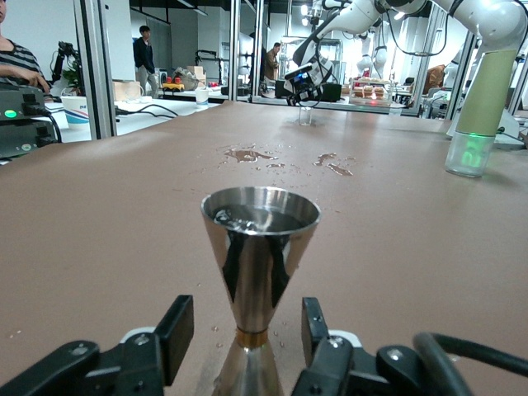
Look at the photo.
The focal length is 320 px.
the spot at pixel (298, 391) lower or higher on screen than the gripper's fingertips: Lower
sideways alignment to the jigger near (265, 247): Right 1.0 centimeters
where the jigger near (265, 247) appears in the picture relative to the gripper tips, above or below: Above
